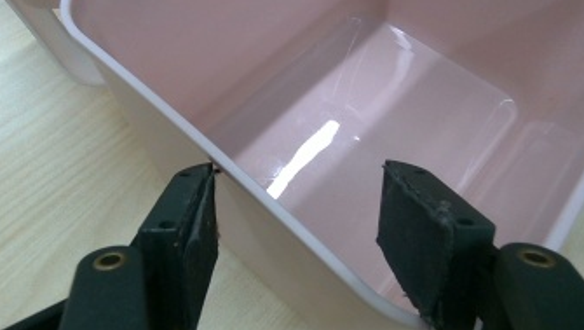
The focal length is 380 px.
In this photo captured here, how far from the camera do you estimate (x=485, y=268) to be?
0.236ft

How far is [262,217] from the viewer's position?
94 mm

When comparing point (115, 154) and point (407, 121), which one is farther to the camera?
point (407, 121)

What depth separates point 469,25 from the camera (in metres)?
0.262

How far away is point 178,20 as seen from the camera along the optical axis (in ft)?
0.588

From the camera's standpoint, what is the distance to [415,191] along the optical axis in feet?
0.281

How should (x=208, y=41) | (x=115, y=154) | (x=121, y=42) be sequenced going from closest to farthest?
(x=121, y=42) < (x=208, y=41) < (x=115, y=154)

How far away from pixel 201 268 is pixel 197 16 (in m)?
0.147

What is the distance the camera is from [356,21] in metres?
0.300

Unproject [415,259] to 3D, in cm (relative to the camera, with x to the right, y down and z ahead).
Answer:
(2.7, 2.1, 8.4)

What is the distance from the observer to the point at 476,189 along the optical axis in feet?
0.784

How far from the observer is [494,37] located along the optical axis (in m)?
0.257

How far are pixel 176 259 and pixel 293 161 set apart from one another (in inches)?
6.80

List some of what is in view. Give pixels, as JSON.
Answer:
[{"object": "box wall", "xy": [162, 86]}]

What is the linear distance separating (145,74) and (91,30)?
4.9 cm

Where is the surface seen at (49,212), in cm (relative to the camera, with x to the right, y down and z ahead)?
(-14.3, 2.8, 21.4)

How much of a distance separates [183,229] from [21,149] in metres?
0.223

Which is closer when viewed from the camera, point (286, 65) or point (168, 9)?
point (168, 9)
